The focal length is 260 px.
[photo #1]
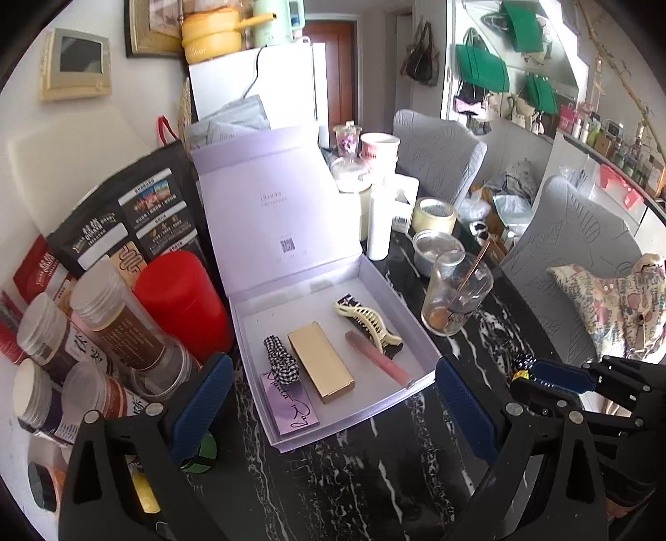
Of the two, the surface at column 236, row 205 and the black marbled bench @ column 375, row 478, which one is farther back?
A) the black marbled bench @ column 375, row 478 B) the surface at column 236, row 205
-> B
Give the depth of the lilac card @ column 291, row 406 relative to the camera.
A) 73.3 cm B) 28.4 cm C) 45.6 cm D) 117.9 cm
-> B
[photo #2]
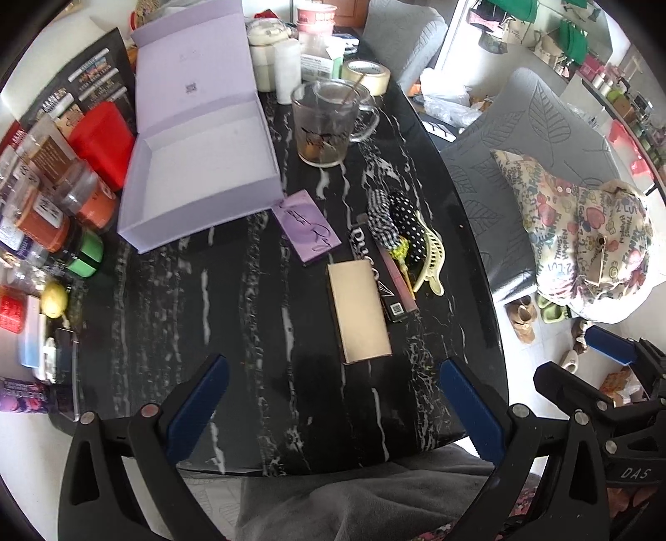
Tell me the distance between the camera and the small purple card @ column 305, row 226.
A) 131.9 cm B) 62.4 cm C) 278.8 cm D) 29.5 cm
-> D
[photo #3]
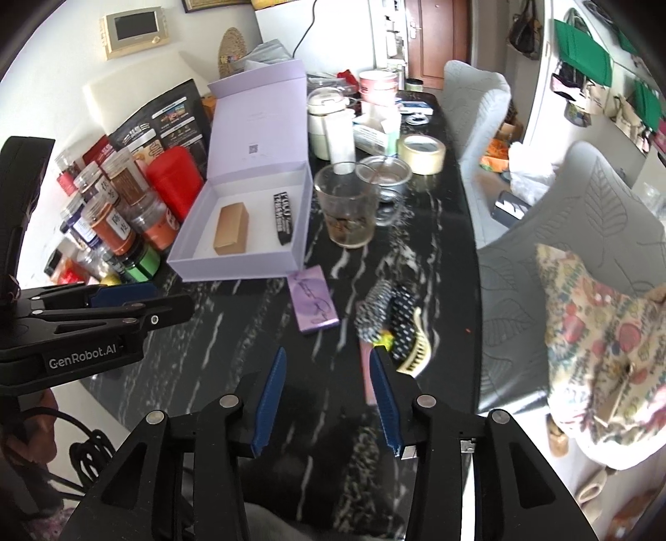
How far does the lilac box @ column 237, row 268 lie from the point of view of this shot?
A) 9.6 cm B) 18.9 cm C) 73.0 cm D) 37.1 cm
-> D
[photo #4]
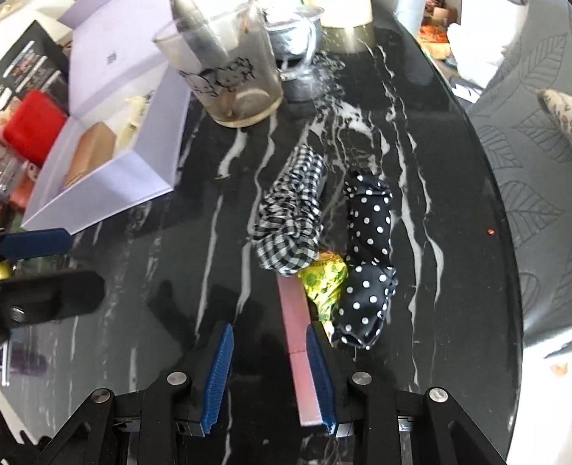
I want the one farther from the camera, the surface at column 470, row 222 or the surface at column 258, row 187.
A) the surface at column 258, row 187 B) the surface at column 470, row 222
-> A
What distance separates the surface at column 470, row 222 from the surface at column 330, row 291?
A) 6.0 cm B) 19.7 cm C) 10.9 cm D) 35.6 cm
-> C
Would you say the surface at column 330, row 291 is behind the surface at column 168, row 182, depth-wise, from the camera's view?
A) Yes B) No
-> B
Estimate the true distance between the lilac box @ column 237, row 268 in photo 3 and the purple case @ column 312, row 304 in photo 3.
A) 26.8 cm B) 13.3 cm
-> B
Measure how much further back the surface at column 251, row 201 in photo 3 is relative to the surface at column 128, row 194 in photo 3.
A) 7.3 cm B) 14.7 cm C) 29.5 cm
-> B
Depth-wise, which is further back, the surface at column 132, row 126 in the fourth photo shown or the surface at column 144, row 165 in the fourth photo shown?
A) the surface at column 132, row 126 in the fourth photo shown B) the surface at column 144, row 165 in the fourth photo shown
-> A
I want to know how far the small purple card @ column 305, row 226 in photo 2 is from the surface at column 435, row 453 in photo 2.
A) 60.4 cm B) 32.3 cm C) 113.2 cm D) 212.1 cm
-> B
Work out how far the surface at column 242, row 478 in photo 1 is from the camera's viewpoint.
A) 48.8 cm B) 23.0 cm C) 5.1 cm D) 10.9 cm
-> B
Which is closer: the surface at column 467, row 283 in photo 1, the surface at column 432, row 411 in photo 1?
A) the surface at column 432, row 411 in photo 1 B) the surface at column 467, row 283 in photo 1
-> A
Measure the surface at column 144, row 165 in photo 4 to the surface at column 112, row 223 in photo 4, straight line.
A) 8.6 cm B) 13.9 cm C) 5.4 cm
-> A
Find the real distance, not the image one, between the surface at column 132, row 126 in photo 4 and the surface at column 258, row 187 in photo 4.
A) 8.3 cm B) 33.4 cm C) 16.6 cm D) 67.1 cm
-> C
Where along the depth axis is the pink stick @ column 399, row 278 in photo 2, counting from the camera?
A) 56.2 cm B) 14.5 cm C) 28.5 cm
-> C
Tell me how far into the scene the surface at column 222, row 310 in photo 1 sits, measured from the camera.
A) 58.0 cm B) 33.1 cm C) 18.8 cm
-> B
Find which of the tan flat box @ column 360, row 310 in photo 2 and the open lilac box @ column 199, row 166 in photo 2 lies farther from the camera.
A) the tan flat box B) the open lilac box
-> B
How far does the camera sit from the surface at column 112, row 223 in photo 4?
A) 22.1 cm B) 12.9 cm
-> A
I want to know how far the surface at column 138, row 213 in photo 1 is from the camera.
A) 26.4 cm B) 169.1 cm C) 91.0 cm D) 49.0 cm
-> A
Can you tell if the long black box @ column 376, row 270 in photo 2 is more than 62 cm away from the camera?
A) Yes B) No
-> B
